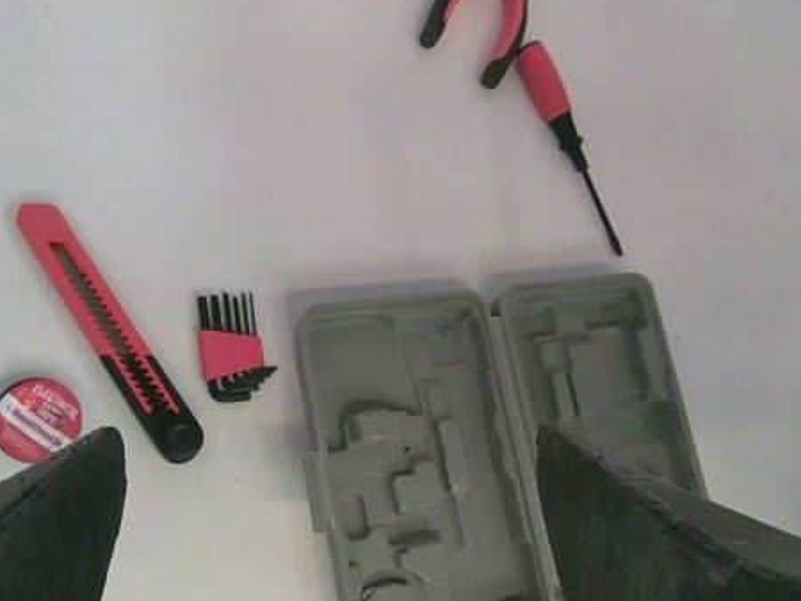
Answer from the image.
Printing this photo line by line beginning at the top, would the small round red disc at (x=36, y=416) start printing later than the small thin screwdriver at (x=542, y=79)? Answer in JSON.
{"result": "yes"}
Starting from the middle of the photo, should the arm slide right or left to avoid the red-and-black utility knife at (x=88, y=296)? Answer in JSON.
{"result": "right"}
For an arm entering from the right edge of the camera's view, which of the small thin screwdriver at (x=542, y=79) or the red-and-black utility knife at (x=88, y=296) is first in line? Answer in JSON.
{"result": "the small thin screwdriver"}
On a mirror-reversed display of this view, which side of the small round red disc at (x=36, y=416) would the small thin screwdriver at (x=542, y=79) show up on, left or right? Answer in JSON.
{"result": "left"}
